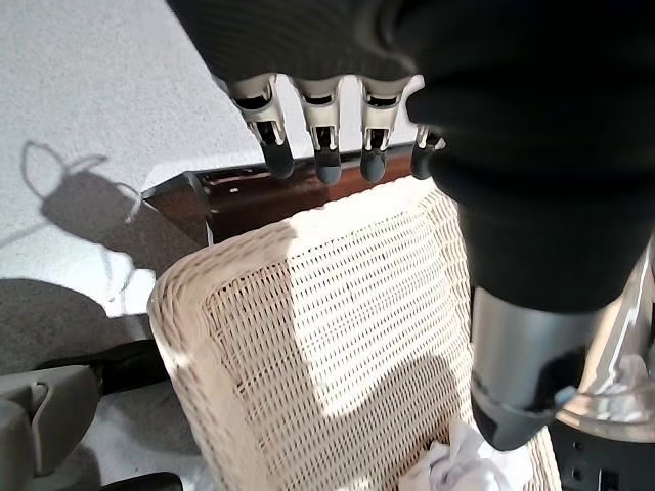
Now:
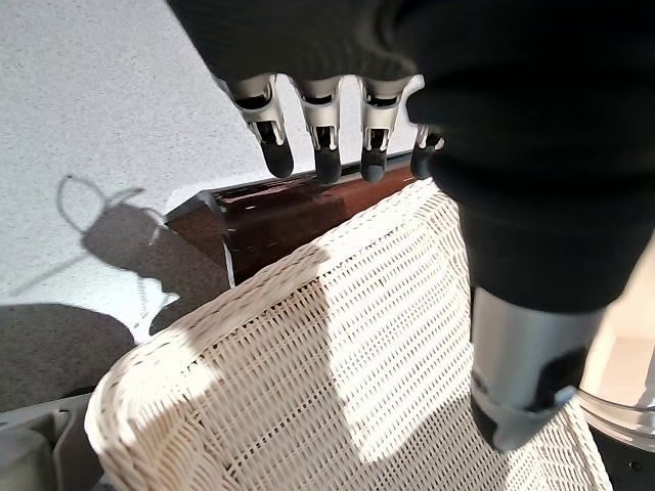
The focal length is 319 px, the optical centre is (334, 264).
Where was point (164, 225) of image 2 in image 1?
[142, 201]
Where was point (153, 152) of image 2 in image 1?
[134, 125]
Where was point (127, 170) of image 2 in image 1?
[106, 142]
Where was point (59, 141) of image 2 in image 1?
[36, 107]
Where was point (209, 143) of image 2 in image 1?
[193, 120]
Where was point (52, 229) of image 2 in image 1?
[26, 198]
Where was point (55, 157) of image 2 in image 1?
[31, 123]
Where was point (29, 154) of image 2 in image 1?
[4, 119]
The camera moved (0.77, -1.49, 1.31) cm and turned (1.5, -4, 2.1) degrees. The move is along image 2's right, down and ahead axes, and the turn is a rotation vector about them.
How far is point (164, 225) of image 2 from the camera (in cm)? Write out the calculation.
In image 1: (142, 201)
Lens distortion: small
Without the rotation = (142, 201) rotated by (-1.5, 4, -2.1) degrees = (170, 218)
Parallax in y = 218 - 225 = -7 px, too small to triangulate
Depth by eye: about 54.7 cm
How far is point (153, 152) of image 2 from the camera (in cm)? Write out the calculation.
In image 1: (134, 125)
Lens distortion: small
Without the rotation = (134, 125) rotated by (-1.5, 4, -2.1) degrees = (161, 147)
Parallax in x = 161 - 153 = 8 px, too small to triangulate
Depth by eye: about 54.6 cm
